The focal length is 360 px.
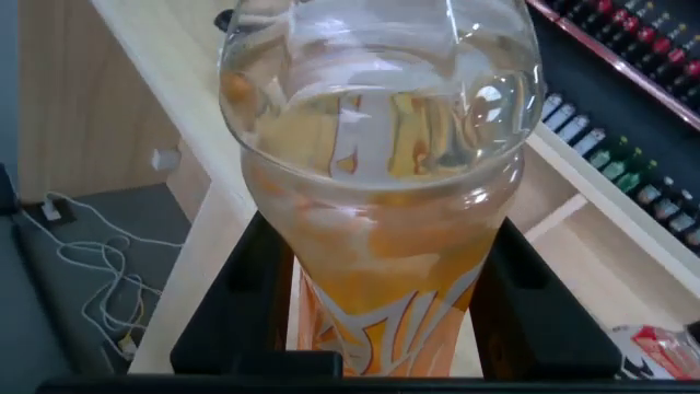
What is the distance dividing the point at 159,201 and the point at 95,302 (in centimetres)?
46.5

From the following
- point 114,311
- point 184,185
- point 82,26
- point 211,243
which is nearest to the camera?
point 211,243

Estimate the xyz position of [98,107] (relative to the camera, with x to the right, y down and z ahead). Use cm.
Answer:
(-75.6, -27.2, 109.9)

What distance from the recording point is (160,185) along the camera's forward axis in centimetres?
149.4

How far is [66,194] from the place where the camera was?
127.3 cm

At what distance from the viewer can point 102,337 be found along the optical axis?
1101 millimetres

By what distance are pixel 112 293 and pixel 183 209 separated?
0.43 m

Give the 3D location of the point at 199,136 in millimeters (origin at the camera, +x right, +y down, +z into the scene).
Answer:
(-187, -77, 459)

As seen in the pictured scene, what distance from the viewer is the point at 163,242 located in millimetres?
1382

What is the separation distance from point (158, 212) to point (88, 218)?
0.23m

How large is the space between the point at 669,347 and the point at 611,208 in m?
0.35

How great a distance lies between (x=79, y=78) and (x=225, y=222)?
0.91 m

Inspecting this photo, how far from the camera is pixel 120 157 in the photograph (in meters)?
1.28

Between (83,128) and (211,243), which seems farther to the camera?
(83,128)

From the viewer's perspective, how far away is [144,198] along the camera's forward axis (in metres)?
1.48

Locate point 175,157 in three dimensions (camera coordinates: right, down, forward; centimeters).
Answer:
(-65.7, -15.3, 138.6)

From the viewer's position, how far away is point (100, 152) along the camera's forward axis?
122.3 cm

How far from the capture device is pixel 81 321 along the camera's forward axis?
1108 mm

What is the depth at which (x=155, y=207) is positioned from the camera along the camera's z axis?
1.47 metres

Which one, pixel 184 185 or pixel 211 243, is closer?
pixel 211 243

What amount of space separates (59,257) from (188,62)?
3.423 ft

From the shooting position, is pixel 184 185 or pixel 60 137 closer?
pixel 60 137

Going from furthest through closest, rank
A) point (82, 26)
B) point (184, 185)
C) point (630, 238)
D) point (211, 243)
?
point (184, 185), point (82, 26), point (630, 238), point (211, 243)
